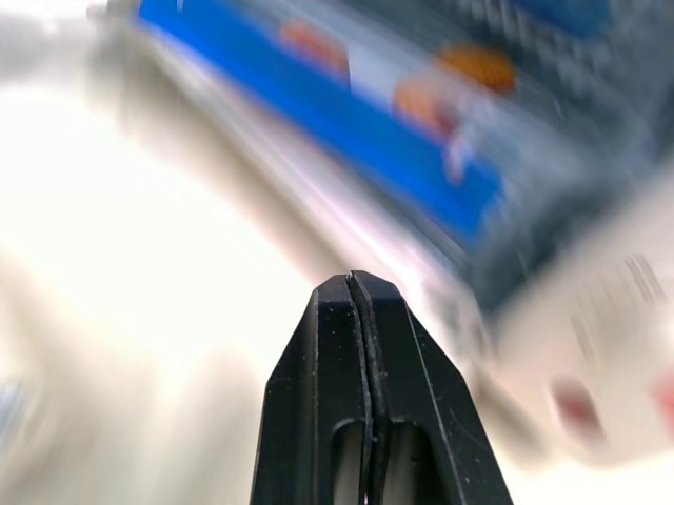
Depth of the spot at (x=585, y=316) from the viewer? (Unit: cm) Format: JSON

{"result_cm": 12.6}

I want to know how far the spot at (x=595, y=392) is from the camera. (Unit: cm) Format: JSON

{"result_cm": 13.0}

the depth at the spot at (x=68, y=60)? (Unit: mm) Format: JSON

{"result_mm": 248}

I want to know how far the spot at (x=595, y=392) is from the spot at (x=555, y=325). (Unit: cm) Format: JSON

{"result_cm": 2.4}

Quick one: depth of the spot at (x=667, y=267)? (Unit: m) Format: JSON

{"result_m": 0.105}

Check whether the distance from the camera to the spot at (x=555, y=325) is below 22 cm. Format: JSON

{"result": true}

